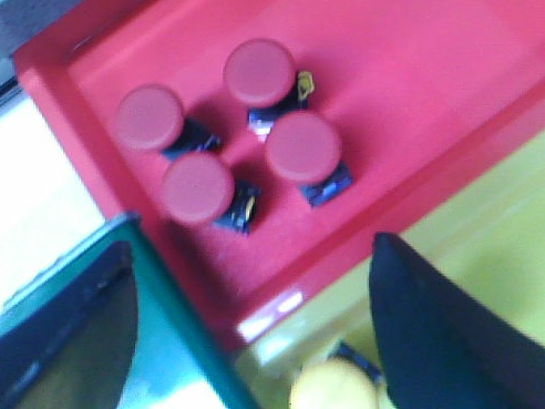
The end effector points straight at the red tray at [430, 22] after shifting 108 millimetres right and 14 millimetres up.
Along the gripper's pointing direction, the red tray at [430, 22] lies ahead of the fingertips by 246 millimetres.
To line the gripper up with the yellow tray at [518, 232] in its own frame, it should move 144 millimetres right and 88 millimetres down.
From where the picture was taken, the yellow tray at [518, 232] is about 303 millimetres away.
